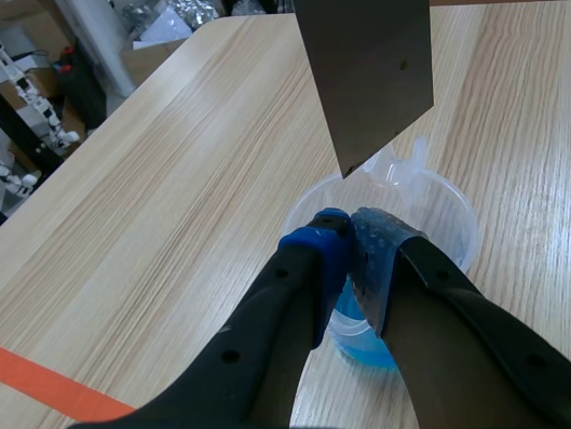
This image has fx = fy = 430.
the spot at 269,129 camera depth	436 mm
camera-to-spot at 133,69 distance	2154 mm
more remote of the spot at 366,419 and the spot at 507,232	the spot at 507,232
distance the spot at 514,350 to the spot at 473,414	15 mm
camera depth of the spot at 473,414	72 mm
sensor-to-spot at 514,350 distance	67 mm
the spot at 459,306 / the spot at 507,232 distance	236 mm
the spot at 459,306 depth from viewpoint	79 mm
